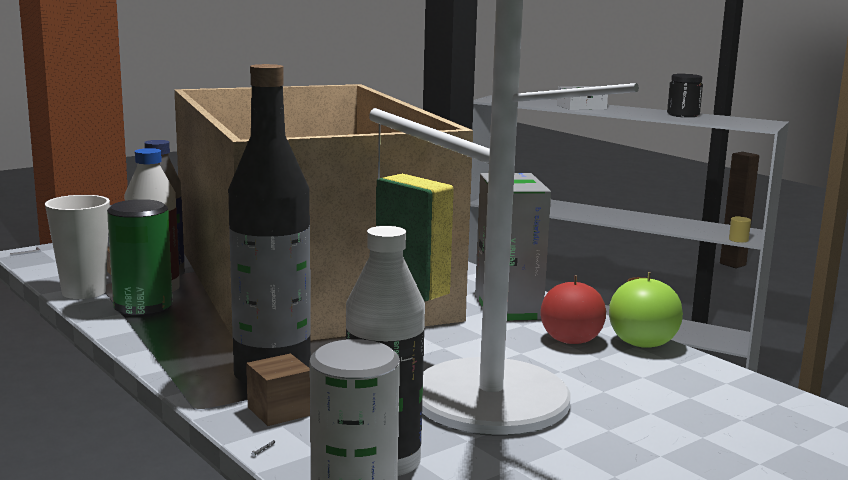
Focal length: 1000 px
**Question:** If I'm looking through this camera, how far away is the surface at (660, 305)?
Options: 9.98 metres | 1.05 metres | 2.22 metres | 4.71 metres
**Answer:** 1.05 metres

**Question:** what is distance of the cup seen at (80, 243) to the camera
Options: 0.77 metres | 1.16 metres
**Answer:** 1.16 metres

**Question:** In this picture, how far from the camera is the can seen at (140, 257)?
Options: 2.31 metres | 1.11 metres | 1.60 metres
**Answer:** 1.11 metres

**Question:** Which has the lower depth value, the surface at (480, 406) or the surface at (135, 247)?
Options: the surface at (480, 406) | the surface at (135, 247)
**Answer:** the surface at (480, 406)

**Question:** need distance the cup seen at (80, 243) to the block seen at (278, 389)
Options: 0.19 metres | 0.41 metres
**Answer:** 0.41 metres

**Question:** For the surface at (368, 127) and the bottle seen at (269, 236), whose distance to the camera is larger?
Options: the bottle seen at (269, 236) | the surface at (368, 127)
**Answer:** the surface at (368, 127)

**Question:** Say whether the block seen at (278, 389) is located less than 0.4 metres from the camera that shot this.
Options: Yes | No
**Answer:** No

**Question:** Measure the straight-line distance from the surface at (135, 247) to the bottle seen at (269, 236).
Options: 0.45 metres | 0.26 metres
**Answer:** 0.26 metres

